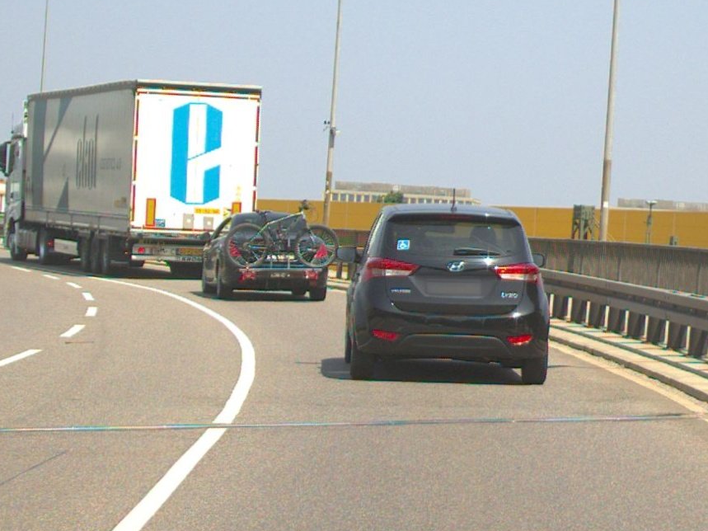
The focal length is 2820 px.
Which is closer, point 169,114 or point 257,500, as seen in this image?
point 257,500

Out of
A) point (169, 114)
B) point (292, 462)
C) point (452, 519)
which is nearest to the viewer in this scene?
point (452, 519)

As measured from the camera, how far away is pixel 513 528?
13815 millimetres

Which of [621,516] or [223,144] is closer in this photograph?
[621,516]

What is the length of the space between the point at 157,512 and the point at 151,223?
42.8 m

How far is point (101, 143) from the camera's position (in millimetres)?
62436

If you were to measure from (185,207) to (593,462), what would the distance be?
38384 millimetres

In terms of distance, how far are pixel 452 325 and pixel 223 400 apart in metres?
2.63

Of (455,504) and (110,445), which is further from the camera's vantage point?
(110,445)

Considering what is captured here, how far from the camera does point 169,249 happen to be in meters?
55.9

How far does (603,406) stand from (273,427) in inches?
149

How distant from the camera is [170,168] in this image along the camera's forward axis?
55.7 m

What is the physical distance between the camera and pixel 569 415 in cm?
2167

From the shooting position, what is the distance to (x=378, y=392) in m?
23.6

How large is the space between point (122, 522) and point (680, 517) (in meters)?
2.92

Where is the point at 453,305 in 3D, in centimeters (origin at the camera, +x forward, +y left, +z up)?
(2424, -86, -34)

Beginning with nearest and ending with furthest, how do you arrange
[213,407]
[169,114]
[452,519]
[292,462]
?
[452,519]
[292,462]
[213,407]
[169,114]

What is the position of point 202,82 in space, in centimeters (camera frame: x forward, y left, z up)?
(5604, 300, 361)

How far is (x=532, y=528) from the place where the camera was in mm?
13788

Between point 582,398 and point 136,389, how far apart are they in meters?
3.78

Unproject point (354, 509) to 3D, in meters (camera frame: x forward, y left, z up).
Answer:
(14.73, -0.01, -1.26)

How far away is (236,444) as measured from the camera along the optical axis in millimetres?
18460

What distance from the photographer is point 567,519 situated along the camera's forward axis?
14.3 m
